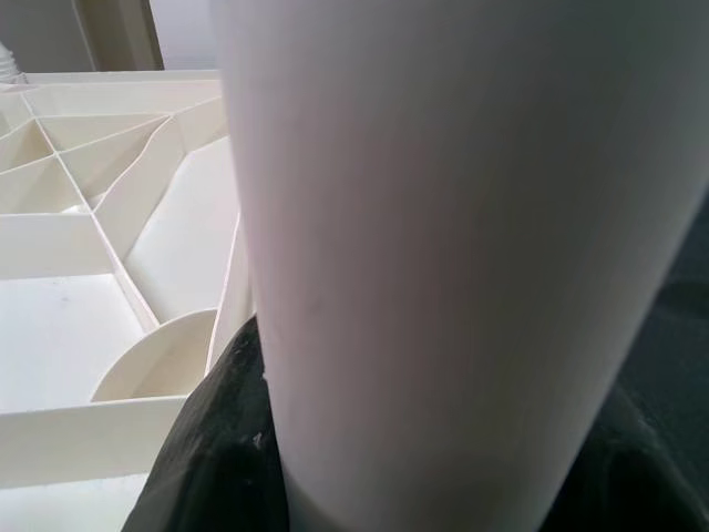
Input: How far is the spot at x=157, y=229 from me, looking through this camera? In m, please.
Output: Estimated at 0.247 metres.
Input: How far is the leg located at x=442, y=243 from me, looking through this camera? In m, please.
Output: Estimated at 0.047 metres.
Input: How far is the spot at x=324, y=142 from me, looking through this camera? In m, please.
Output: Estimated at 0.046 metres.
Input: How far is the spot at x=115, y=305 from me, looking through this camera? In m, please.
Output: Estimated at 0.204 metres.
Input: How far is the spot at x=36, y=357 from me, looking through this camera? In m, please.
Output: Estimated at 0.176 metres.
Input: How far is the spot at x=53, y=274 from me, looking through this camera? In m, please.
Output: Estimated at 0.221 metres.
